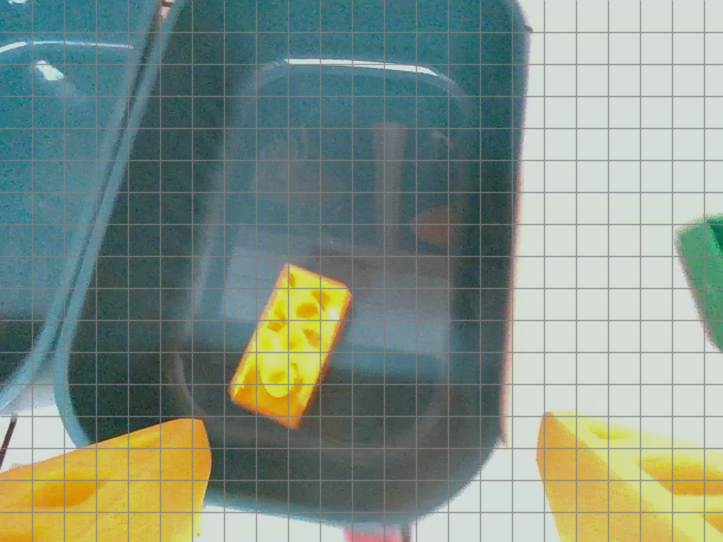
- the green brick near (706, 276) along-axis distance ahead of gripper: 11.5 cm
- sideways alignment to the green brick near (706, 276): right by 15.7 cm
